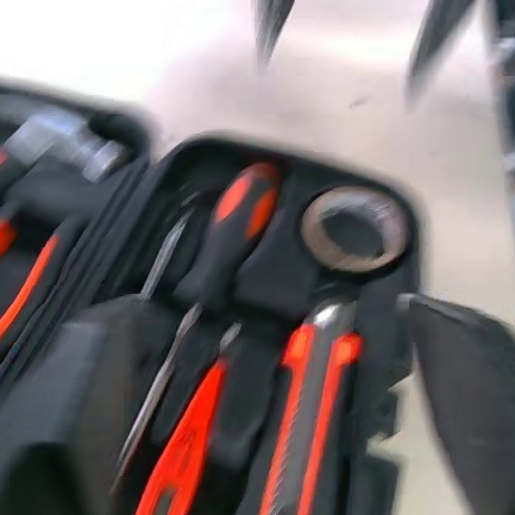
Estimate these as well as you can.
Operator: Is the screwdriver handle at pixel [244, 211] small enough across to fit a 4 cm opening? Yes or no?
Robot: yes
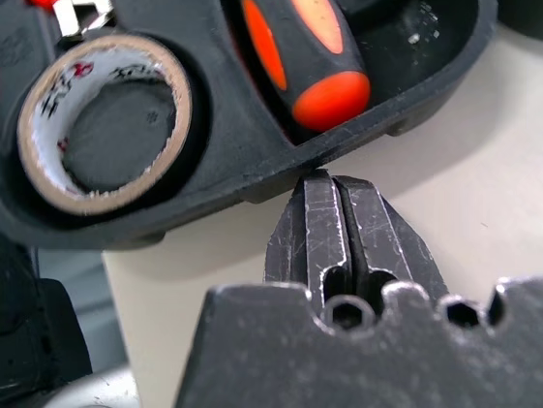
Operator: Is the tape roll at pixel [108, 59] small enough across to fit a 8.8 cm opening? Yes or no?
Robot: yes
